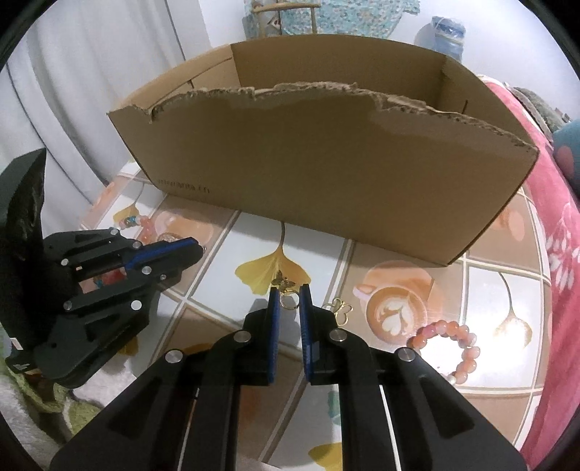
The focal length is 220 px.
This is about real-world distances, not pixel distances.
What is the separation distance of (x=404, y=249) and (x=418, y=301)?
0.127 feet

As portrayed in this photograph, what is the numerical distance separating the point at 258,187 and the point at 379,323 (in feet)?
0.39

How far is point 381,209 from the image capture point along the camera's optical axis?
121 millimetres

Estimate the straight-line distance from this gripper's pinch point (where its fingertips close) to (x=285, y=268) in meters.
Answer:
0.03

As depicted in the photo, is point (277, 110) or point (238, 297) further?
point (238, 297)

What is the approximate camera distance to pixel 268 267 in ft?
0.51

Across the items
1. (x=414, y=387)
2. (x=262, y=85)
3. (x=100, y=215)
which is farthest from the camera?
(x=262, y=85)

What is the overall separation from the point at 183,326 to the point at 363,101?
170 mm

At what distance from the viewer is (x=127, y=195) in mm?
231

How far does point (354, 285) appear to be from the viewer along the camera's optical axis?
0.14 metres

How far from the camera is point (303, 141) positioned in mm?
100

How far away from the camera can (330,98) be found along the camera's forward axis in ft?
0.25

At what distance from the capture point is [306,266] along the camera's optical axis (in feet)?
0.50

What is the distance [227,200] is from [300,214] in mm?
63

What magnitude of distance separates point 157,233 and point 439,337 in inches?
9.72

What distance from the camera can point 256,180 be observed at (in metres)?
0.14

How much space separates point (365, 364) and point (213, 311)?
0.11 meters

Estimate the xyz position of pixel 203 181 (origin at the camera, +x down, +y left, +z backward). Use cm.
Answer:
(-4.7, 6.8, -16.6)

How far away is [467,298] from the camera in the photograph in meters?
0.12

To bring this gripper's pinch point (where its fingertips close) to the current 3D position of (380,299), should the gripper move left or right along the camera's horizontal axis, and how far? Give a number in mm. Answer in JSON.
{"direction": "right", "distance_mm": 59}

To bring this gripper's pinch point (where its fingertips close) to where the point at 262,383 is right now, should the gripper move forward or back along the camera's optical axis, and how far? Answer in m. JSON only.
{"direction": "back", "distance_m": 0.065}

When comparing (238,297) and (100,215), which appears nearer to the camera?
(238,297)

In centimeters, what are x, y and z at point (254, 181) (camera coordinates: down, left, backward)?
(-3.9, 2.2, -14.3)

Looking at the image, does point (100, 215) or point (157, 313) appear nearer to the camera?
point (157, 313)

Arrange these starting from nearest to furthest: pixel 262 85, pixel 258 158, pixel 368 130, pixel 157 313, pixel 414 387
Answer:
1. pixel 414 387
2. pixel 368 130
3. pixel 258 158
4. pixel 157 313
5. pixel 262 85

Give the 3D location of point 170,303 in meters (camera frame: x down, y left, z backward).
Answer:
(0.048, 0.089, -0.149)

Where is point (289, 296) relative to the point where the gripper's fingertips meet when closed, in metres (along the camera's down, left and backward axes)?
(0.000, 0.000, -0.014)
